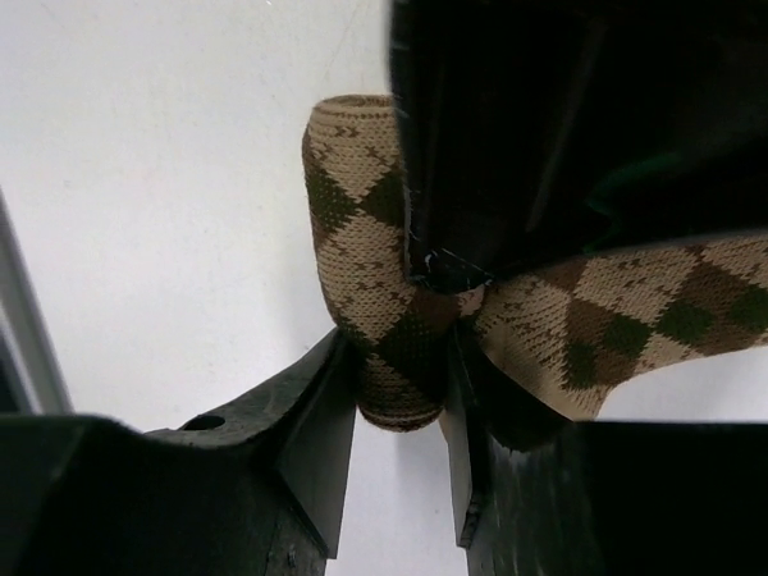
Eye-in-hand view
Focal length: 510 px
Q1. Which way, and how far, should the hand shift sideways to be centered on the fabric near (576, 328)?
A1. 47 millimetres to the right.

